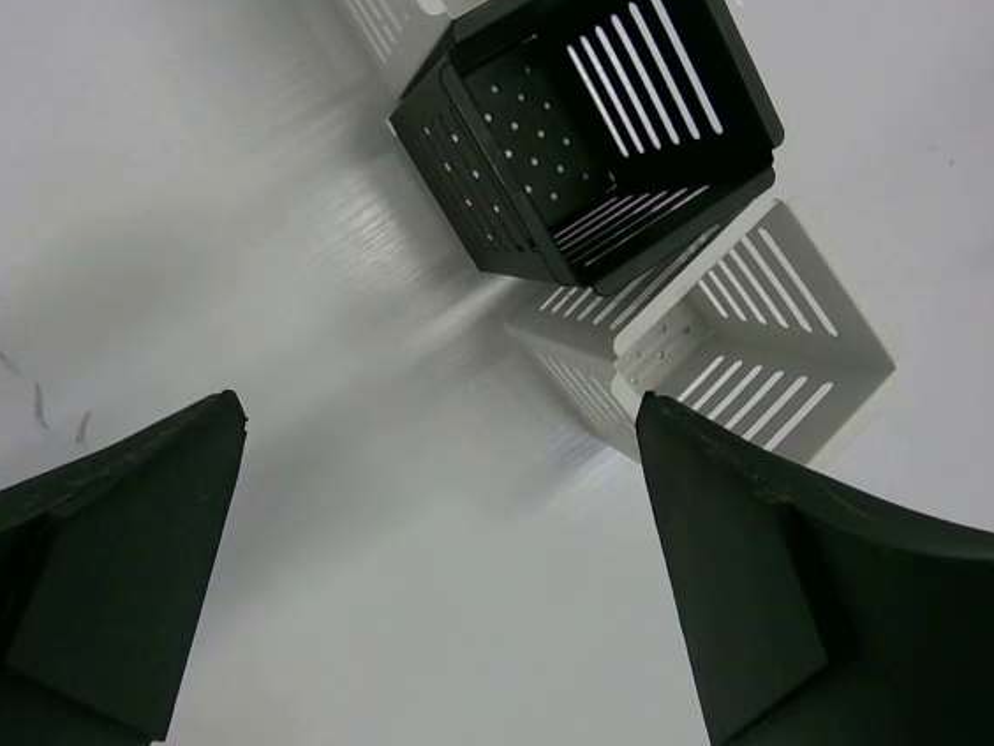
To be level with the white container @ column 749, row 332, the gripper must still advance 0.100 m.
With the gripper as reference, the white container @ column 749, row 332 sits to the right.
